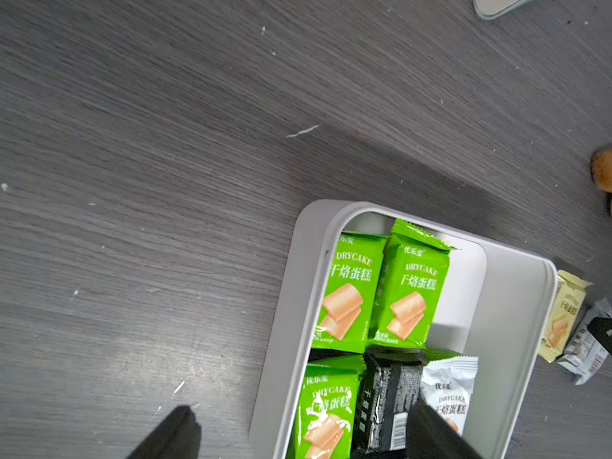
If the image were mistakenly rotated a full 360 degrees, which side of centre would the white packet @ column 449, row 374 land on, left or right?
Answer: right
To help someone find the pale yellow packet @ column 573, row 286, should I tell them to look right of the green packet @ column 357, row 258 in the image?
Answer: yes
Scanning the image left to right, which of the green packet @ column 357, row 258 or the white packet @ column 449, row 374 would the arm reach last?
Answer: the white packet
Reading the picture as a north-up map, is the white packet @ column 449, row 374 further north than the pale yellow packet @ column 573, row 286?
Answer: no
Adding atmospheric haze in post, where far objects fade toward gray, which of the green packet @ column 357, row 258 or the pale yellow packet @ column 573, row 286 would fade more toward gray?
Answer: the pale yellow packet
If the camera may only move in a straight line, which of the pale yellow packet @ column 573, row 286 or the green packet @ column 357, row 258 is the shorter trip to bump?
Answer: the green packet
